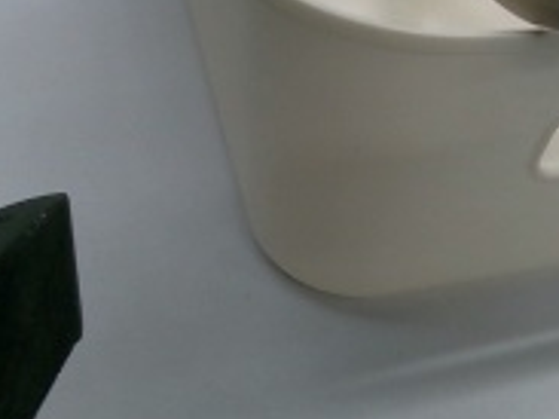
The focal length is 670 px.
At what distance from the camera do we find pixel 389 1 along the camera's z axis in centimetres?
30.2

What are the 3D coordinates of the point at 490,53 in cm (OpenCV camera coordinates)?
(3.9, -2.9, 12.1)

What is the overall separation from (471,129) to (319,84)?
0.034m

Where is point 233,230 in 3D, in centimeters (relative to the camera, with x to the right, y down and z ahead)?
(-1.4, 0.7, 21.0)

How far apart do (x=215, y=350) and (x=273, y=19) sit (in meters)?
0.094

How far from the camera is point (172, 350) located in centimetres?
18.2

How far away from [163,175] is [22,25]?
106mm

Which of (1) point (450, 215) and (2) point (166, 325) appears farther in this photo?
(2) point (166, 325)

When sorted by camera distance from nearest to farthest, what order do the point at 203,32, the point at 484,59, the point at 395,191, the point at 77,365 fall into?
1. the point at 484,59
2. the point at 395,191
3. the point at 77,365
4. the point at 203,32

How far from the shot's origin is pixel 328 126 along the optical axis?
0.458 feet

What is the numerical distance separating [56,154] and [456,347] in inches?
5.66

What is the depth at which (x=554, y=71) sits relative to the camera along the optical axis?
0.422ft

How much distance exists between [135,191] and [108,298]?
42 mm

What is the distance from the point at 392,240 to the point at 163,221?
78mm

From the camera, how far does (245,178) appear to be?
0.195 meters

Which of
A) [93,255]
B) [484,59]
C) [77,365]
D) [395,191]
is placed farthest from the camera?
[93,255]

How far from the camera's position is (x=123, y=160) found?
0.228 m

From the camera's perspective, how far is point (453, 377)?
182 millimetres

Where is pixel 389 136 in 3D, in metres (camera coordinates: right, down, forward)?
(0.023, -0.015, 0.138)

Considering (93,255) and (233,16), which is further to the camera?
(93,255)

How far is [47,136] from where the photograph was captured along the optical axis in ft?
0.761

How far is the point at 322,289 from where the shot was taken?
0.192 metres

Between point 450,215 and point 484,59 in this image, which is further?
point 450,215
